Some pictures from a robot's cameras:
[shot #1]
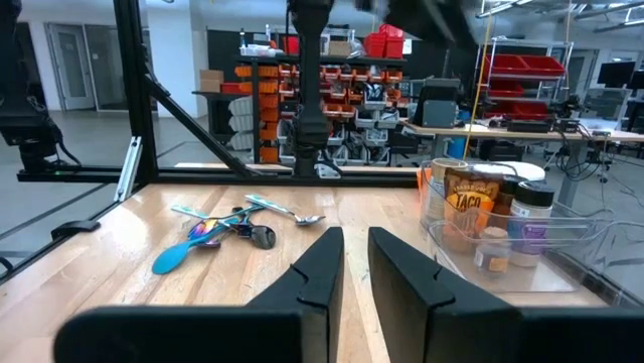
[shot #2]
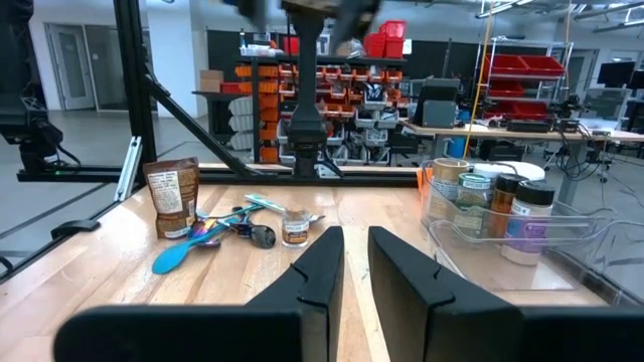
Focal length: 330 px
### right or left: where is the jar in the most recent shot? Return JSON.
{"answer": "right"}

